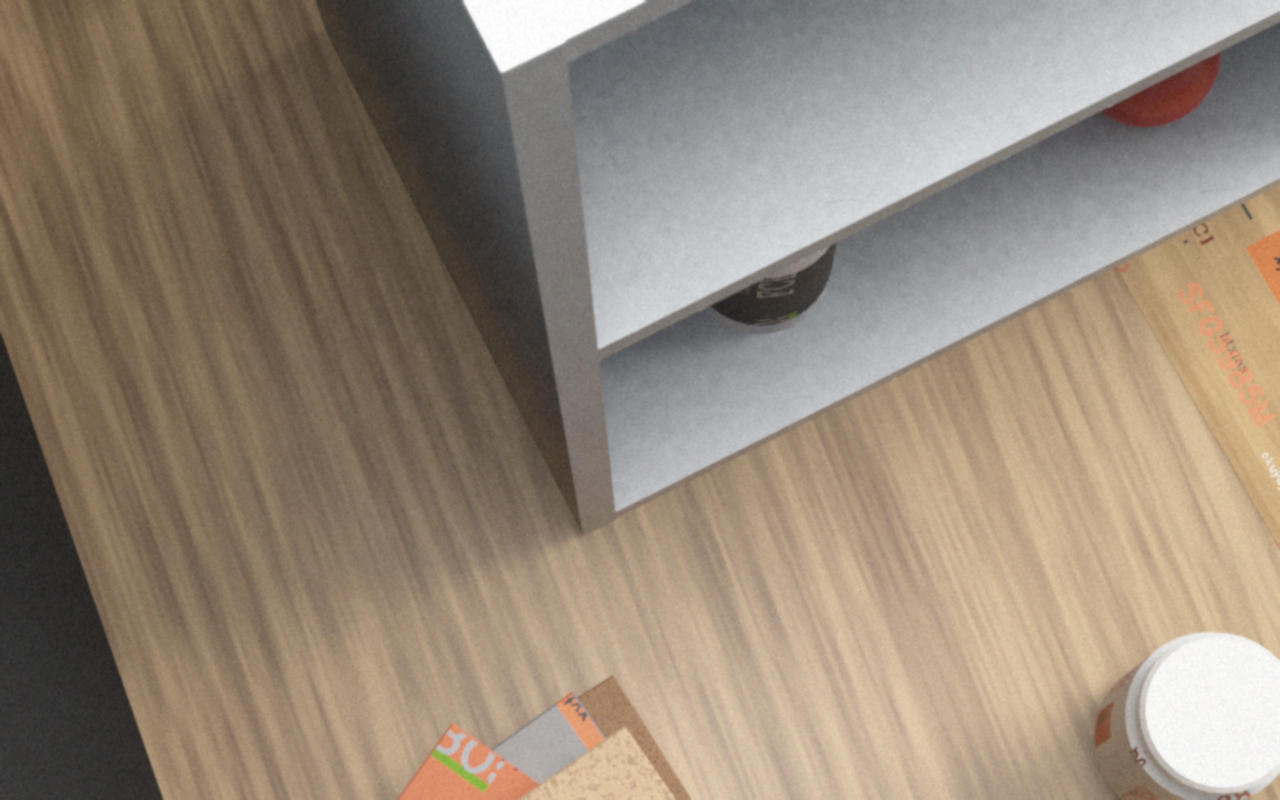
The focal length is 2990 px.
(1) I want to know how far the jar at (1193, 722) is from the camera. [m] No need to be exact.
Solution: 1.1
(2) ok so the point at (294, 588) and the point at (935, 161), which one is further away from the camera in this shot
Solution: point at (294, 588)
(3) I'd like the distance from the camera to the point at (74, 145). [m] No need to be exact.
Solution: 1.3
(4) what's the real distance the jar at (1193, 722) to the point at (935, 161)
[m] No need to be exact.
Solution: 0.3
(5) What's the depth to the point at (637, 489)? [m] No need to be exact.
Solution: 1.2
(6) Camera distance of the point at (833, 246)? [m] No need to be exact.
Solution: 1.2
